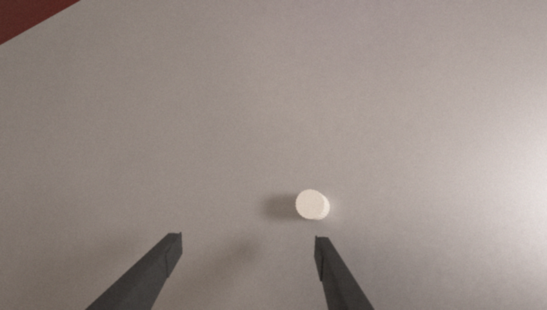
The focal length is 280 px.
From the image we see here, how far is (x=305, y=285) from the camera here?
16.6cm

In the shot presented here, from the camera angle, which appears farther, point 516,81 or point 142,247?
point 142,247

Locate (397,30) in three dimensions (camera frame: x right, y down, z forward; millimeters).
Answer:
(84, -84, 187)

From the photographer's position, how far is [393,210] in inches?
6.34

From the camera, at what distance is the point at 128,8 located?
11.21 inches

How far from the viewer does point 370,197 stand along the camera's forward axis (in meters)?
0.167

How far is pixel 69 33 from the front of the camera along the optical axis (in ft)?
1.008

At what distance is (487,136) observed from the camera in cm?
15.5

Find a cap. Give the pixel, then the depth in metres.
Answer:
[312,205], 0.155 metres

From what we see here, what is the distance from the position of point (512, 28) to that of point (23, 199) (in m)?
0.411

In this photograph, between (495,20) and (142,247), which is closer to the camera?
(495,20)

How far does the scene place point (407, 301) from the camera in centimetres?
14.8

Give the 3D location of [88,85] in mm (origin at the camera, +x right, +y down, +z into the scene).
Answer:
(-184, -69, 275)

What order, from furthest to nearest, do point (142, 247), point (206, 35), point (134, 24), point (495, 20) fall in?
1. point (134, 24)
2. point (206, 35)
3. point (142, 247)
4. point (495, 20)

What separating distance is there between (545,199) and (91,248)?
0.302 meters

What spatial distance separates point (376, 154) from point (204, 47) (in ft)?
0.549

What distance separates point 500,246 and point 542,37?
0.121 meters

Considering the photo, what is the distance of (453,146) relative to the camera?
159 millimetres
